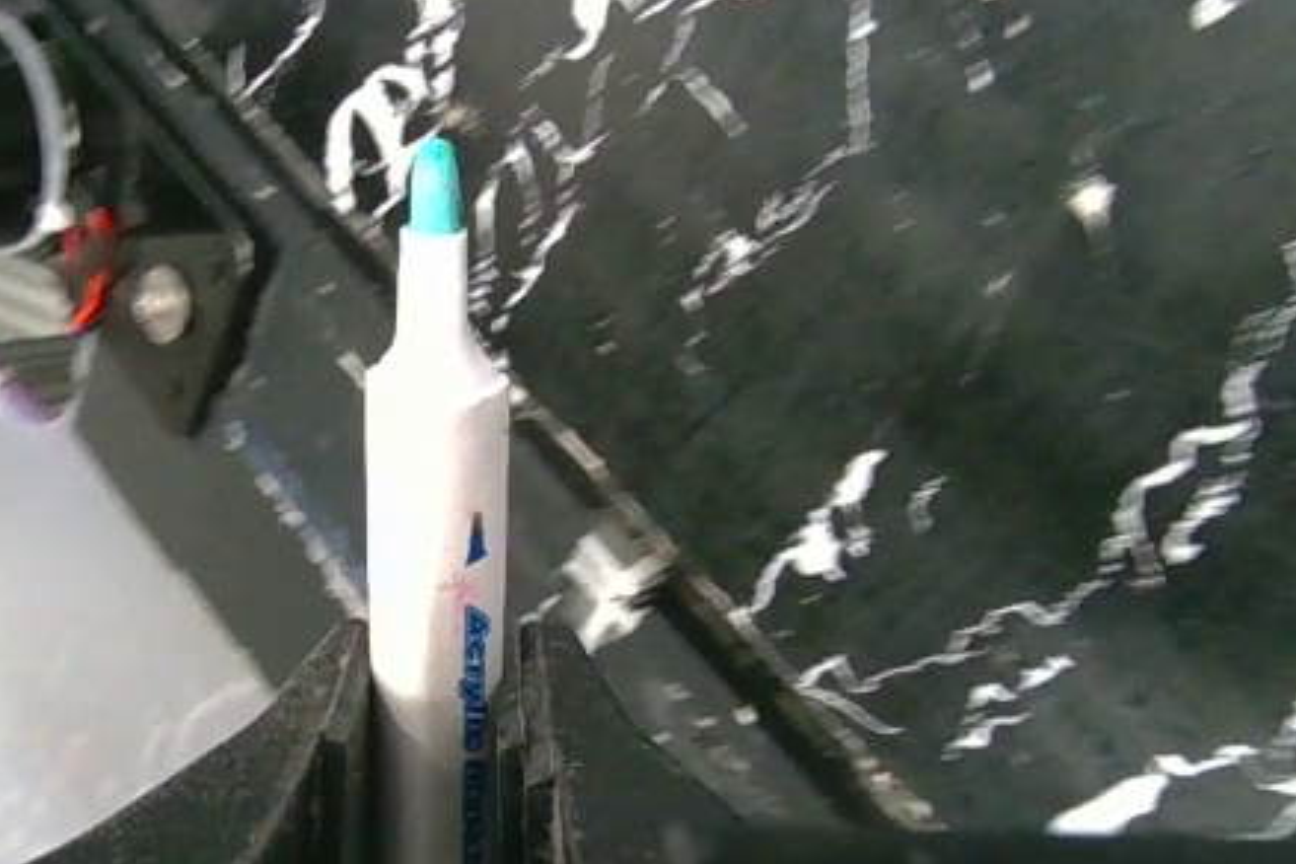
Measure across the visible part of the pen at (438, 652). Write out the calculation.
True size ≈ 1.2 cm
Edges: (371, 652), (501, 652)
Size in the image = 501 − 371 = 130 px
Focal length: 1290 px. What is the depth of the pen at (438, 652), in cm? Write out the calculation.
Distance = focal length × true size ÷ size in the image = 1290 × 1.2 ÷ 130 = 11.9 cm
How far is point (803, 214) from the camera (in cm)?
21.6
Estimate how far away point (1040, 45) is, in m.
0.185
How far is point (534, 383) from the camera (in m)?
0.266
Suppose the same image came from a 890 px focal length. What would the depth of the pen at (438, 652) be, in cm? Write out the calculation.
Distance = focal length × true size ÷ size in the image = 890 × 1.2 ÷ 130 = 8.2 cm
